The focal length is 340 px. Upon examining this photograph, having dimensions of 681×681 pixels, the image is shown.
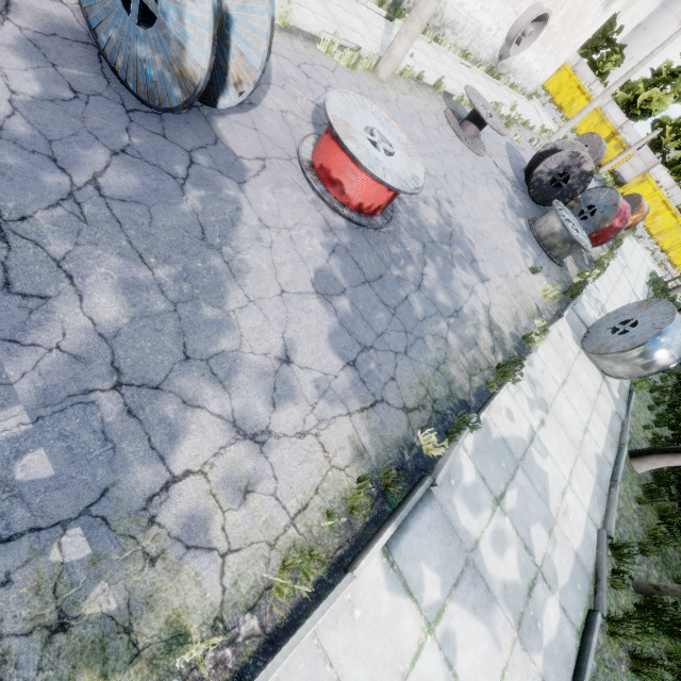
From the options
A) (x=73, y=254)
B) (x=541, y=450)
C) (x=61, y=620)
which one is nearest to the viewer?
(x=61, y=620)

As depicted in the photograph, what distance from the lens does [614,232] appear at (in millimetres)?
12484

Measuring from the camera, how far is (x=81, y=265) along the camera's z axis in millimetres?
3020

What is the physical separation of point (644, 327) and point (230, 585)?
10.2 metres

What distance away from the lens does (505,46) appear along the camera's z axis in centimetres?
1875

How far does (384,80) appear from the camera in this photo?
31.1ft

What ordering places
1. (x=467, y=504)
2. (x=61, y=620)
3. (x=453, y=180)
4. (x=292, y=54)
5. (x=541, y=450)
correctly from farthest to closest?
(x=453, y=180) > (x=292, y=54) > (x=541, y=450) > (x=467, y=504) > (x=61, y=620)

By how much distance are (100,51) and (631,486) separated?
11870 mm

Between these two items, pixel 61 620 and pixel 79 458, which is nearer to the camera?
pixel 61 620

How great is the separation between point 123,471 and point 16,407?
85 centimetres

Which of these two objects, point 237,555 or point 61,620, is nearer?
point 61,620

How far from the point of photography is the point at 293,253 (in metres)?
4.58

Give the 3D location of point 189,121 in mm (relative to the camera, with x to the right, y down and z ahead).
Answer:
(-2004, -2910, 4531)

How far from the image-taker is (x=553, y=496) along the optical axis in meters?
5.63

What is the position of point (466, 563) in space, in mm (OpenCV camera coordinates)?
(1494, 2642, 4035)

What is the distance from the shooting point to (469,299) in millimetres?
6887

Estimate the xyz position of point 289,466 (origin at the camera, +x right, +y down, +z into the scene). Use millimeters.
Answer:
(-493, 1229, 3318)

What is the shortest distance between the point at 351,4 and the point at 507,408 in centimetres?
1298

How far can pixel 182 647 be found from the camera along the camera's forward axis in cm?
235

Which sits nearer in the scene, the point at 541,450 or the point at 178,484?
the point at 178,484

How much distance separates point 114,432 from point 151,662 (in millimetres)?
1546

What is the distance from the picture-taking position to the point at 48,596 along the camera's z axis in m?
2.11

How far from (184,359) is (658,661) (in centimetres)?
743
